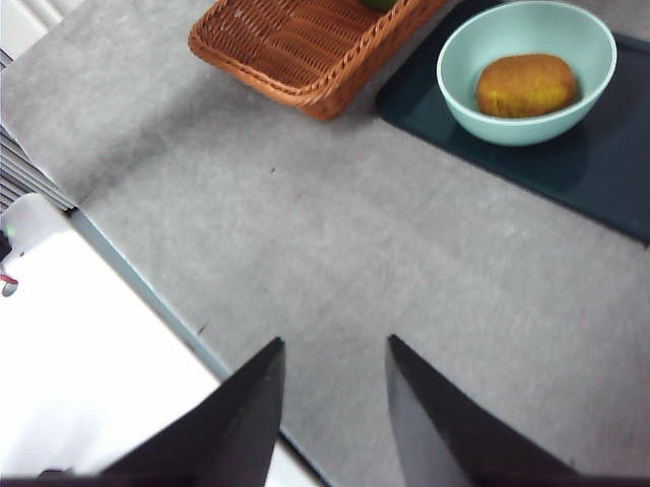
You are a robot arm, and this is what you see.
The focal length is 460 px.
Should someone behind the camera, looking the same way, grab the teal-green bowl at [508, 30] with their left or right hand to avoid reaching across their body?
=> right
Where would you grab the brown-orange fruit at [526, 86], its left or right side, to pull it out toward the nearest side edge of the image?
=> right
